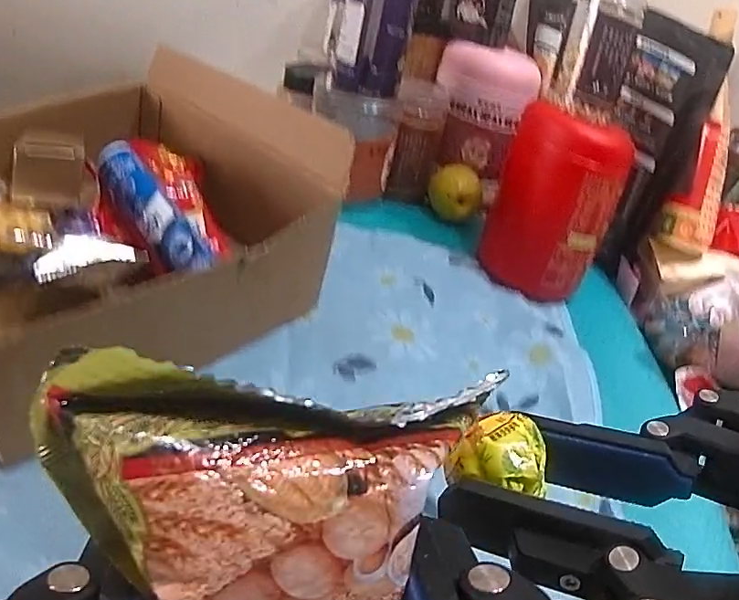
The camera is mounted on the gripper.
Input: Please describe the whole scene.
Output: A robot's dark grippers are near shiny food packaging in the foreground, above a table with a light blue floral cloth. An open cardboard box holding various packages is on the left. Containers, bottles and pouches are crowded together along the back and right.
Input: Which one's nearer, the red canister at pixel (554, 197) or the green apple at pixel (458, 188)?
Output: the red canister
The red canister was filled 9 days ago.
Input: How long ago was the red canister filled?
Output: 9 days ago
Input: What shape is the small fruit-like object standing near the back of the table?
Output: Round
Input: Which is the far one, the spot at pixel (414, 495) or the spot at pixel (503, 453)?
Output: the spot at pixel (503, 453)
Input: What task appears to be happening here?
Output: Packaged snacks seem to be getting moved by a robot, possibly into or out of a box.
